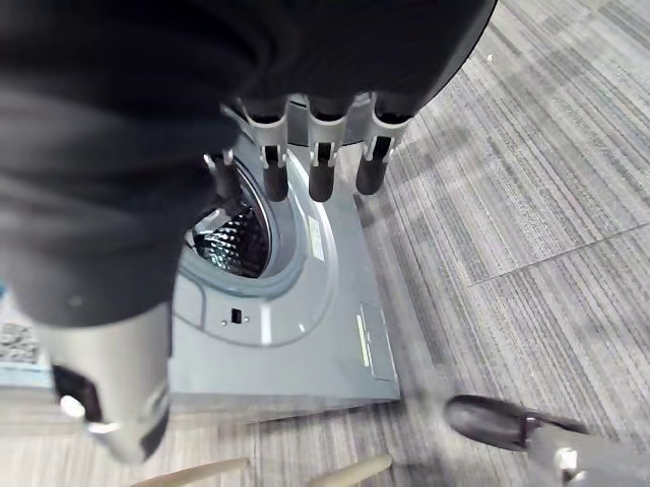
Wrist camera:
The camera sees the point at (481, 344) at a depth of 0.542 m.
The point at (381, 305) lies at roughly 0.645 m from the camera.
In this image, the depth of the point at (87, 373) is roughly 0.072 m.
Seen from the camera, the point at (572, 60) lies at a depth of 0.622 m.
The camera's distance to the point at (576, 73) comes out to 0.606 m.
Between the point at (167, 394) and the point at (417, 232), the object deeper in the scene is the point at (417, 232).
